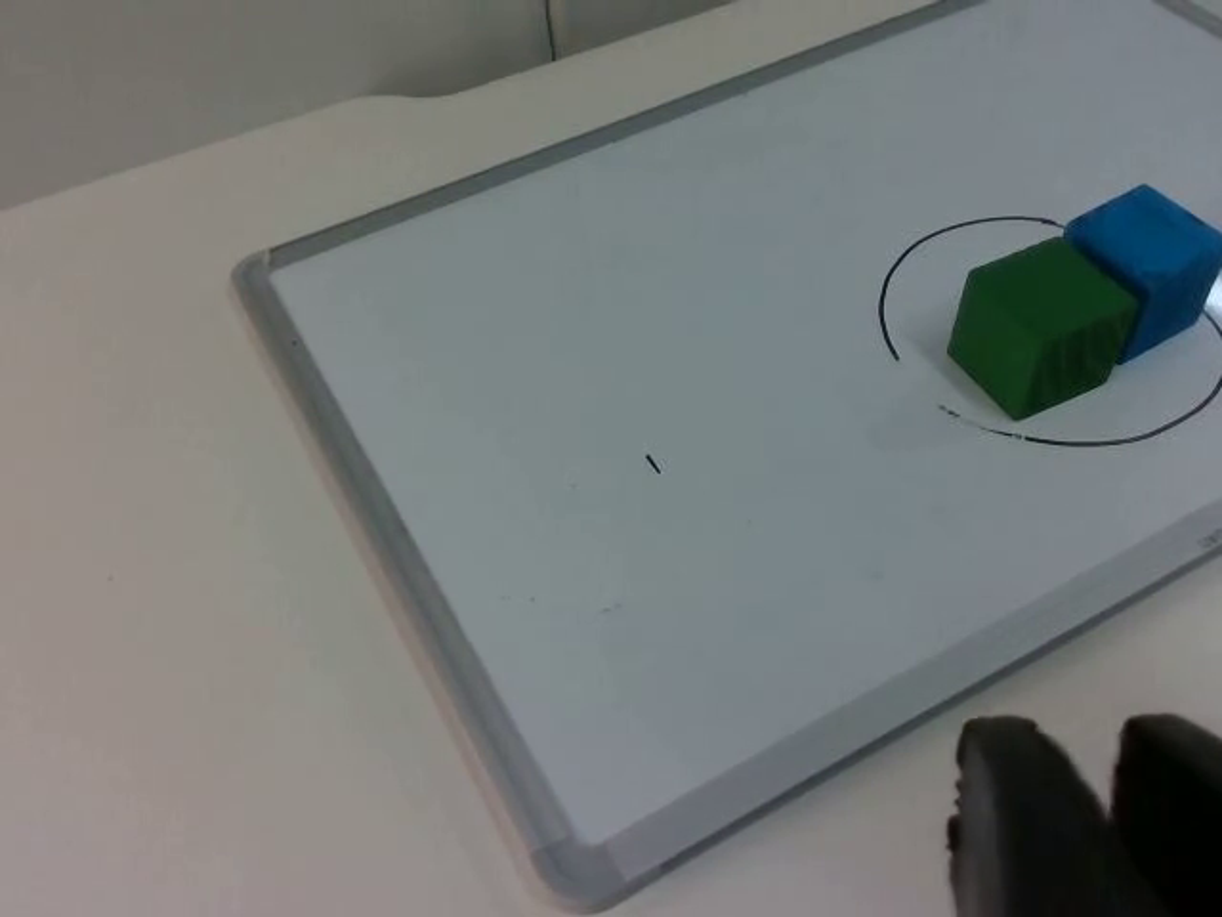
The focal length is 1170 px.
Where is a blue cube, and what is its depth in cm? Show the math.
Pixel: (1156, 249)
Endpoints: (1121, 198), (1187, 329)
Apparent size = sqrt((1187 - 1121)**2 + (329 - 198)**2) = 147 px
Actual size ~ 6.6 cm
Distance from the camera = focal length * actual size / apparent size = 1170 * 6.6 / 147 = 52.5 cm
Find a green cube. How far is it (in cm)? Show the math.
Pixel: (1045, 319)
Endpoints: (982, 267), (1100, 385)
Apparent size = sqrt((1100 - 982)**2 + (385 - 267)**2) = 167 px
Actual size ~ 7.4 cm
Distance from the camera = focal length * actual size / apparent size = 1170 * 7.4 / 167 = 51.8 cm
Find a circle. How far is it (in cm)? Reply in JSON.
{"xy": [1180, 367], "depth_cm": 52.5}
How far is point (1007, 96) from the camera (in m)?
0.672
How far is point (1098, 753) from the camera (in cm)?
41.3
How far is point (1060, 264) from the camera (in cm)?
49.8
